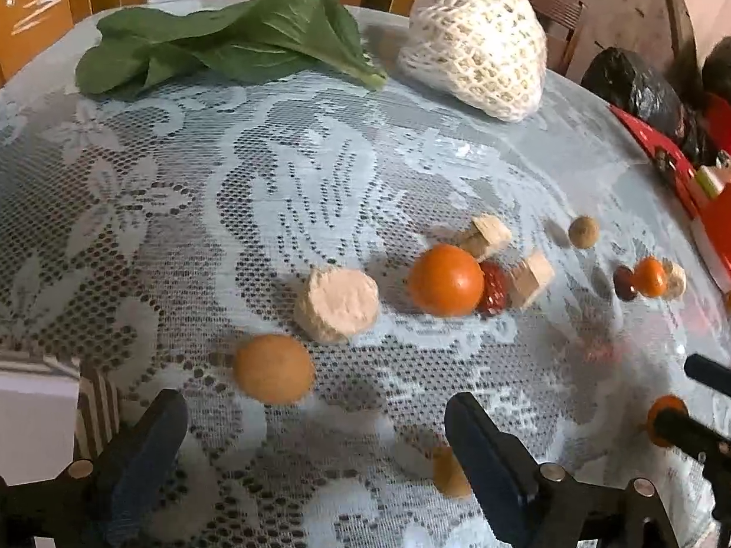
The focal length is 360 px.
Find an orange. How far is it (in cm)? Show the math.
Pixel: (445, 279)
Edge pixels: (431, 314), (463, 249)
Span in pixels = √((463 − 431)² + (314 − 249)²) = 72 px
Actual span ≈ 3.1 cm
Distance from the camera = focal length × actual span / span in pixels = 360 × 3.1 / 72 = 15.5 cm
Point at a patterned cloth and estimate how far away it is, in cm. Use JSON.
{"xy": [141, 236], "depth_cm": 16.9}
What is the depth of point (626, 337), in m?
0.189
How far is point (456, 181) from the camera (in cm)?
22.5
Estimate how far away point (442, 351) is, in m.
0.166
